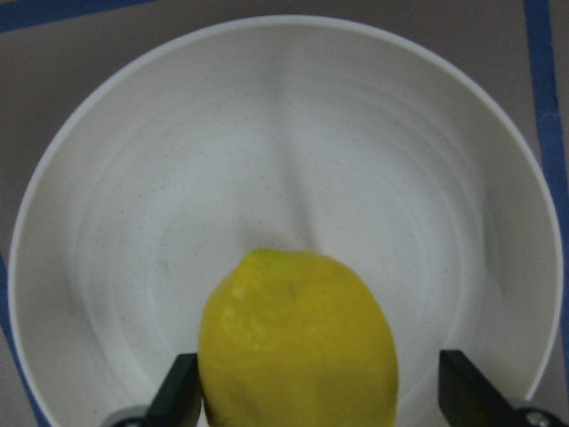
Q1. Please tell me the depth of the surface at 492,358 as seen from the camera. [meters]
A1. From the viewpoint of this photo, the surface at 492,358 is 0.168 m away.

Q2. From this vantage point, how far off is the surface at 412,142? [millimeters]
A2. The distance from the camera to the surface at 412,142 is 158 mm.

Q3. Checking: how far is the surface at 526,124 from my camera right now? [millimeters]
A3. The z-distance from the camera to the surface at 526,124 is 167 mm.

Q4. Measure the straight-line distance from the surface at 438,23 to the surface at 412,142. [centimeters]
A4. The Euclidean distance from the surface at 438,23 to the surface at 412,142 measures 4.7 cm.

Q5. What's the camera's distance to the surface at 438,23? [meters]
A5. The depth of the surface at 438,23 is 0.158 m.

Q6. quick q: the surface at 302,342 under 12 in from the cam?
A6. yes

